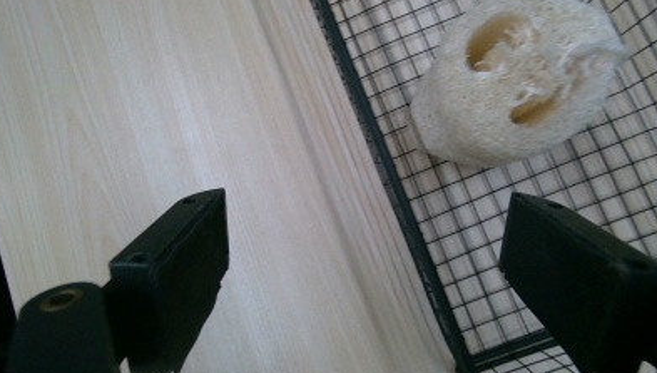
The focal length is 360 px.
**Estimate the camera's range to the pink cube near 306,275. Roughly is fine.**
This photo doesn't show any pink cube.

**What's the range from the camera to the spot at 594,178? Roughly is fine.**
202mm

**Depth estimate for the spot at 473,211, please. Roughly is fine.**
207mm

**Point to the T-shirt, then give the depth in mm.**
I'd need a view that shows the T-shirt, and this one doesn't.

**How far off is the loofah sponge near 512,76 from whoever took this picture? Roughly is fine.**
134mm

